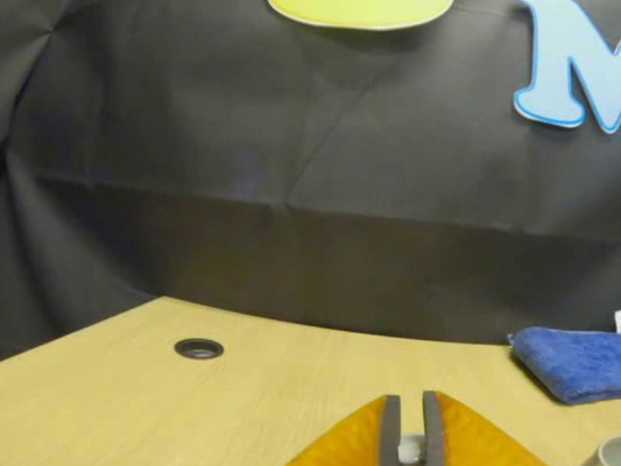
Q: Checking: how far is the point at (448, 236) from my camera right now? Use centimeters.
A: I'd say 47 centimeters.
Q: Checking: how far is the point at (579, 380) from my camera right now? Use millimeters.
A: Close to 271 millimeters.
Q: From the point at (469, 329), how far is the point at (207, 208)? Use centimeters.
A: My estimate is 43 centimeters.
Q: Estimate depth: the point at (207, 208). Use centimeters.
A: The camera is 52 centimeters from the point at (207, 208).
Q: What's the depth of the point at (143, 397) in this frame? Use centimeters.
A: 27 centimeters.
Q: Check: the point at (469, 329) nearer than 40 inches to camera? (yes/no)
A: Yes
